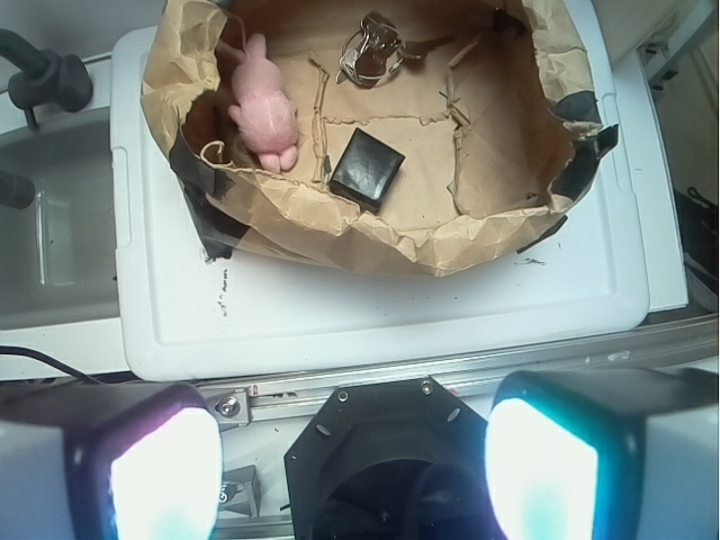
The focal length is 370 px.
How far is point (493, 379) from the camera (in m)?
0.280
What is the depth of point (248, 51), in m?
0.262
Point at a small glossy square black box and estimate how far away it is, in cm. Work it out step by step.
Position in the image: (366, 169)
Opposite edges: (341, 158), (391, 184)
Size in pixels = sqrt((391 - 341)^2 + (184 - 158)^2) = 56 px
Actual size: about 4.1 cm
Depth = focal length * actual size / size in pixels = 370 * 4.1 / 56 = 27.1 cm
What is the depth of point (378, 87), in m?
0.295
